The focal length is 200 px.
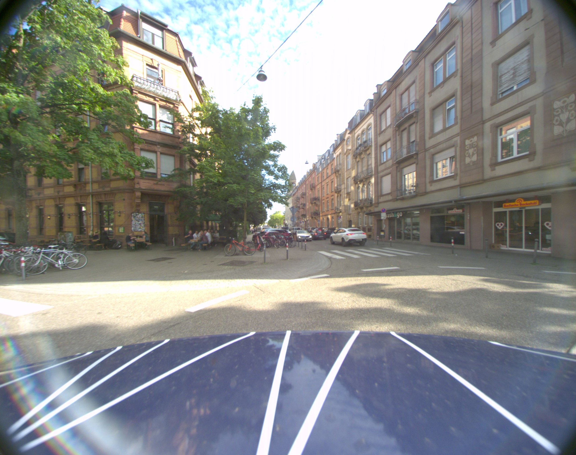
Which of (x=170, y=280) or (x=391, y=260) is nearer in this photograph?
(x=170, y=280)

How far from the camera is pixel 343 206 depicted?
33102mm

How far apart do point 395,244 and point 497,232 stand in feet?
20.8

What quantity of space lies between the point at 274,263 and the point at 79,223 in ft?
60.6

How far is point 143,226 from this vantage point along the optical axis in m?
15.6

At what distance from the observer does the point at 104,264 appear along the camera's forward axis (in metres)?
10.0

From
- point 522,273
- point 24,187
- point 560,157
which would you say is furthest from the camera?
point 24,187

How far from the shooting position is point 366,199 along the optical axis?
84.5ft

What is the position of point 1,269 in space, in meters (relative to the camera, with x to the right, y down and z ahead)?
(-10.28, 1.42, 7.22)

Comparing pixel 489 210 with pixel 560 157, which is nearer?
pixel 560 157

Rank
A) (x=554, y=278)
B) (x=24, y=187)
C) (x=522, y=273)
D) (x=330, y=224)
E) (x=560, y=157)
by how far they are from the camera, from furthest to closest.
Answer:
1. (x=330, y=224)
2. (x=24, y=187)
3. (x=560, y=157)
4. (x=522, y=273)
5. (x=554, y=278)

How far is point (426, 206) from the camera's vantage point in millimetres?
14932

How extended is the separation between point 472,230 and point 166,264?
17578 millimetres

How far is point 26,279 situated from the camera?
7079 millimetres

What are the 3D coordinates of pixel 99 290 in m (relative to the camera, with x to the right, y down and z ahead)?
(-5.65, 1.78, 6.01)

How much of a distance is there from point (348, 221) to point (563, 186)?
24.1 meters

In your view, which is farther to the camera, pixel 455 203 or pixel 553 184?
pixel 455 203

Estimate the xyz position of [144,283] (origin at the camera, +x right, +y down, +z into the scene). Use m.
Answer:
(-4.70, 1.75, 6.57)

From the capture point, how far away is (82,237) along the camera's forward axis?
649 inches

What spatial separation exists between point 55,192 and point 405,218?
31.0m

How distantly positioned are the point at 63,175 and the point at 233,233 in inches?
454

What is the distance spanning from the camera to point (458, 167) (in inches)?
536

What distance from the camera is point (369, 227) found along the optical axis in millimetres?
25393
